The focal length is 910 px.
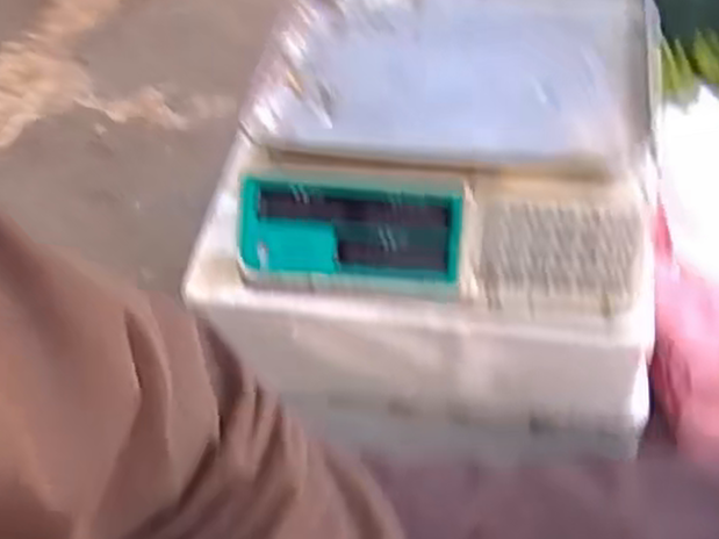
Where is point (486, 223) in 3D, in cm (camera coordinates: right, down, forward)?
(10.1, -3.6, 72.8)

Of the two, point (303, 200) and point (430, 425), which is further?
point (430, 425)

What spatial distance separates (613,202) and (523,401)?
0.681 feet

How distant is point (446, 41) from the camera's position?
2.727 ft

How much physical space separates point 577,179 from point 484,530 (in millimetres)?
293

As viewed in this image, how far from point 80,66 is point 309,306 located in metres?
0.925

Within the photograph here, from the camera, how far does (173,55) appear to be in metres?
1.523

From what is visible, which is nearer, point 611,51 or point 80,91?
point 611,51

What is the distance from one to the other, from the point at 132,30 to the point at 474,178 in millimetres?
1008

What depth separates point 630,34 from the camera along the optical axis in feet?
2.528

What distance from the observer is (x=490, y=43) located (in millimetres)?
810

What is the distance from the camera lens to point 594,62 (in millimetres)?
763

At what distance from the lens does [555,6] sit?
81.4 cm

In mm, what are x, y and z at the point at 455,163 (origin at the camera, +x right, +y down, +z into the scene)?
(76, -83, 722)

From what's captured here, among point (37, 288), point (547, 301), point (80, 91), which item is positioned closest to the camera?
point (37, 288)

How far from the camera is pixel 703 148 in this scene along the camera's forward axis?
0.858 metres

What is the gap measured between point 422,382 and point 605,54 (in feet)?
1.049

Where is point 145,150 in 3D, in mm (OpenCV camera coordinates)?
(-321, -178, 1398)

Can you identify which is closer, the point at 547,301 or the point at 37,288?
the point at 37,288

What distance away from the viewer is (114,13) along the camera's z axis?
1.582m

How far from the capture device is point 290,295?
765 millimetres

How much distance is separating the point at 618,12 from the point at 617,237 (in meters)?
0.210

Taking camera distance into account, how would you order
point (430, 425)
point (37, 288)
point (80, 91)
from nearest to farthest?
1. point (37, 288)
2. point (430, 425)
3. point (80, 91)
